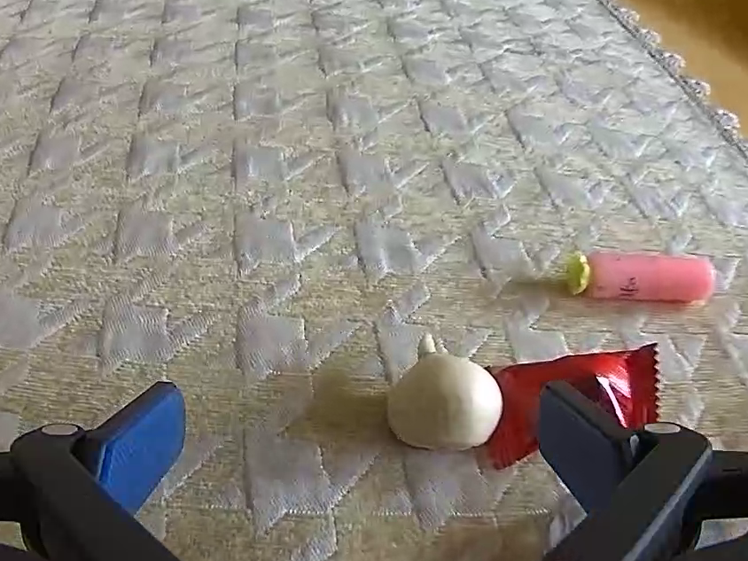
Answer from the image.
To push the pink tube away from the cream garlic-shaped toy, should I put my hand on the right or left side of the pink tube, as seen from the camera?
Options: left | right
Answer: left
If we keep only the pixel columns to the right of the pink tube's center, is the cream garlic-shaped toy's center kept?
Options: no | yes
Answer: no
